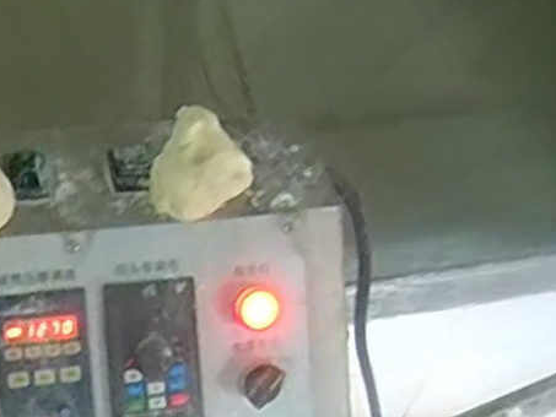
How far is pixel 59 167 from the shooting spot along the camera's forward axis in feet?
1.836

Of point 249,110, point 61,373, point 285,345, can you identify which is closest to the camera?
point 61,373

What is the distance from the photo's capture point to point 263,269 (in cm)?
57.3

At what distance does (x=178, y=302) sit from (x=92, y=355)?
0.208 ft

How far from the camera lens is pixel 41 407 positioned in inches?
20.61

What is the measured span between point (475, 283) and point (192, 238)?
3.112 ft

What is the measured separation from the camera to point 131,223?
1.793ft

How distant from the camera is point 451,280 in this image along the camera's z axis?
1394mm

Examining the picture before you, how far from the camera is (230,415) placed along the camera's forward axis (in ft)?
1.863

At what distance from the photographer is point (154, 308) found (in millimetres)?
543

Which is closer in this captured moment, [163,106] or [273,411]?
[273,411]

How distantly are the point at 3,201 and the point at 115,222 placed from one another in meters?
0.072

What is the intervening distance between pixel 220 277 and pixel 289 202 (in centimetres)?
6.8

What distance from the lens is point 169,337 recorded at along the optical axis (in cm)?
54.7

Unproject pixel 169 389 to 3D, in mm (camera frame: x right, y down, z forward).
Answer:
(-69, 115, 549)

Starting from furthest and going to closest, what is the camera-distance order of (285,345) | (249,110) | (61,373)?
(249,110) → (285,345) → (61,373)

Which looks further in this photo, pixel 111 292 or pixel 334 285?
pixel 334 285

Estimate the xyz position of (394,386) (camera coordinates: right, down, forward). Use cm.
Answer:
(19.7, 30.7, 152.8)

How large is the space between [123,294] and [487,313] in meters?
0.933

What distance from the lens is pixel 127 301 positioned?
21.15 inches

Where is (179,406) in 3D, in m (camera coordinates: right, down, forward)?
(-0.063, 0.127, 0.552)

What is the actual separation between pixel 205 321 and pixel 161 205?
0.266 feet
